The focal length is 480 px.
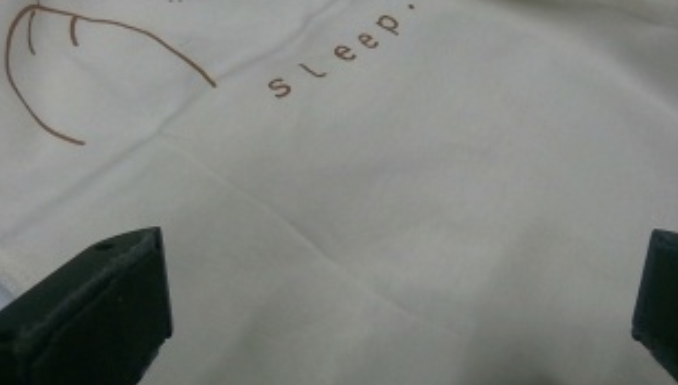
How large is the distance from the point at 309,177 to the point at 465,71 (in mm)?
76

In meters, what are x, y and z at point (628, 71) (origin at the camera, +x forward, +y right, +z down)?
(0.186, 0.115, -0.048)

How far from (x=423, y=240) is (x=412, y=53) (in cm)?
7.9

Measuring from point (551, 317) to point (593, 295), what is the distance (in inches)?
0.62

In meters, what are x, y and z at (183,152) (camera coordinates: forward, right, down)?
(0.152, -0.048, -0.012)

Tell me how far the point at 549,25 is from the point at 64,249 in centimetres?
19.4

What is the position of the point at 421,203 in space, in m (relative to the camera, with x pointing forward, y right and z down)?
(0.148, 0.026, 0.003)

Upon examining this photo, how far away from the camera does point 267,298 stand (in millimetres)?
129

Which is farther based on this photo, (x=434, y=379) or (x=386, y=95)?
(x=386, y=95)

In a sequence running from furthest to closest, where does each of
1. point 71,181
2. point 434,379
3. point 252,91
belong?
point 252,91 > point 71,181 > point 434,379

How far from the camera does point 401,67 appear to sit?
17.8 cm

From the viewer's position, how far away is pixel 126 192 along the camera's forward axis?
143 millimetres

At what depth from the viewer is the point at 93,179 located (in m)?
0.145

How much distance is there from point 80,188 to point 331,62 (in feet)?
0.305

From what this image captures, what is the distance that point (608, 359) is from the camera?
0.411 ft

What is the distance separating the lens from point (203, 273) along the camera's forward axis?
13.2 cm

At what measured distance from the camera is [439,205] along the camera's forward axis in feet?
0.485

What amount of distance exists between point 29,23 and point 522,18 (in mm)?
188

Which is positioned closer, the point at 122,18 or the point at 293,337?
the point at 293,337

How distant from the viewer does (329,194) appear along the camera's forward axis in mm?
147

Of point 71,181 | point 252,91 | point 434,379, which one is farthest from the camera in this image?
point 252,91

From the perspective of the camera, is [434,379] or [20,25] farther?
[20,25]

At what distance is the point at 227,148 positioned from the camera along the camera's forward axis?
0.154 m
